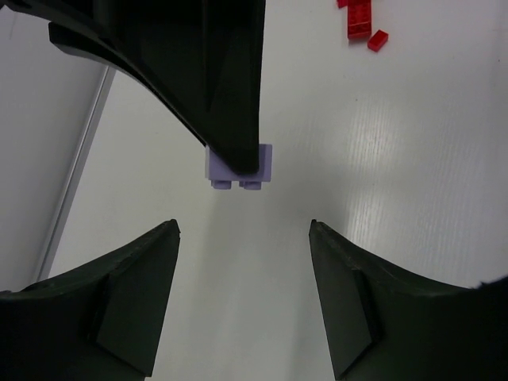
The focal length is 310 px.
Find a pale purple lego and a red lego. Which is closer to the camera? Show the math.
Pale purple lego: pixel (221, 176), depth ≈ 15.3 cm
Red lego: pixel (378, 40), depth ≈ 41.3 cm
Comparison: 15.3 < 41.3
Answer: pale purple lego
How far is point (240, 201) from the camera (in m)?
0.437
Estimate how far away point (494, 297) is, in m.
0.040
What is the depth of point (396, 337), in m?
0.060
